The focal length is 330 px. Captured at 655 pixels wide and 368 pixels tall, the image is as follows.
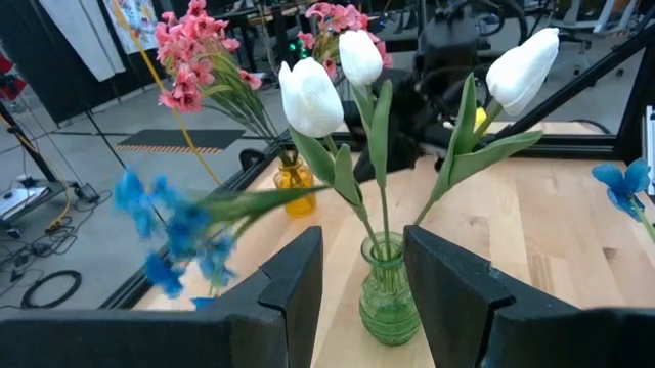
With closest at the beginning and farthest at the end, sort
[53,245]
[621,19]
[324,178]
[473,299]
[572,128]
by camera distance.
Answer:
[473,299], [324,178], [572,128], [53,245], [621,19]

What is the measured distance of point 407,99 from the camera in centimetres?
39.5

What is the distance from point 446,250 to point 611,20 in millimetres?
4494

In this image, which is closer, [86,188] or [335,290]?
[335,290]

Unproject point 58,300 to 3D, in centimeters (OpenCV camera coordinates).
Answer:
(-149.9, 62.3, 181.0)

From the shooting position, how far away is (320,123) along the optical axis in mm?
198

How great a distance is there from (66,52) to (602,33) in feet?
19.788

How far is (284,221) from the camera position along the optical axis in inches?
24.95

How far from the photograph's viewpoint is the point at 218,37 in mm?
434

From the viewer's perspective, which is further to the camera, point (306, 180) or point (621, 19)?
point (621, 19)

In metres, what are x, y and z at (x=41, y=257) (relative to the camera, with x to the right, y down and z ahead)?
(-1.920, 0.464, 2.180)

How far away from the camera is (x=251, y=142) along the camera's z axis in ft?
10.947

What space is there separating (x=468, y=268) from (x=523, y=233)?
517 millimetres

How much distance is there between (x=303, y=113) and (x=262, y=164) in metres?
0.647

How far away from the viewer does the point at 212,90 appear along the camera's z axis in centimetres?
43.6

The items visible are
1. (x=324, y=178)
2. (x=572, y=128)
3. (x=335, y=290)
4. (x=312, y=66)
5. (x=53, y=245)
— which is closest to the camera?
(x=312, y=66)

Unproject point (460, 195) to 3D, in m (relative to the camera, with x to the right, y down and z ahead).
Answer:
(0.242, 0.016, 0.616)

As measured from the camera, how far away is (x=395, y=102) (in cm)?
40.3

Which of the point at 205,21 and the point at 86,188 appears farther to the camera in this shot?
the point at 86,188

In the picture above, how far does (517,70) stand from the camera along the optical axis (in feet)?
0.592

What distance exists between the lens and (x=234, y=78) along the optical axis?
0.447m

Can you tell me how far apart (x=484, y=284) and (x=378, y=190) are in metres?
0.612
